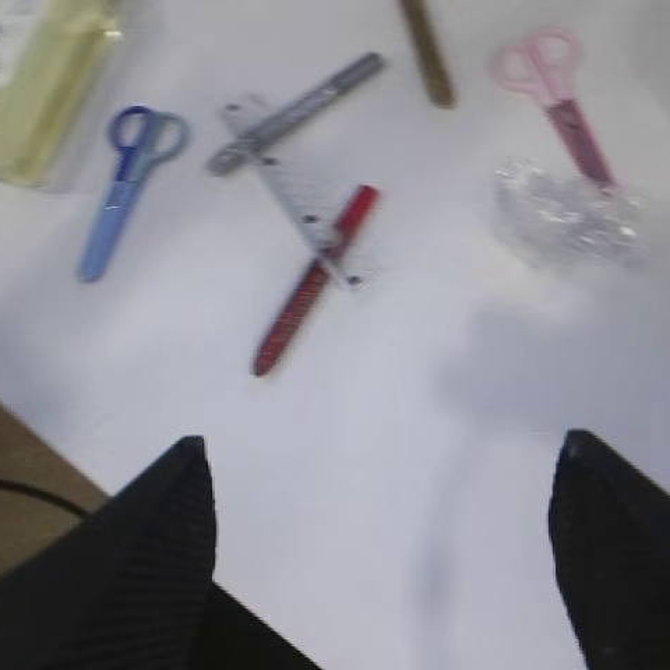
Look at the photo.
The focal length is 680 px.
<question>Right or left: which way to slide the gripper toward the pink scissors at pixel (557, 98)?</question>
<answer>right</answer>
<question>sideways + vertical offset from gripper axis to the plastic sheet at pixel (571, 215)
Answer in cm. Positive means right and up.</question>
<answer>11.7, -4.3</answer>
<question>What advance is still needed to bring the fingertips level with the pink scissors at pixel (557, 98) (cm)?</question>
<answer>33.9</answer>
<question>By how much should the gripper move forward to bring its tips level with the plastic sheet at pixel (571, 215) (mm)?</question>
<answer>283</answer>
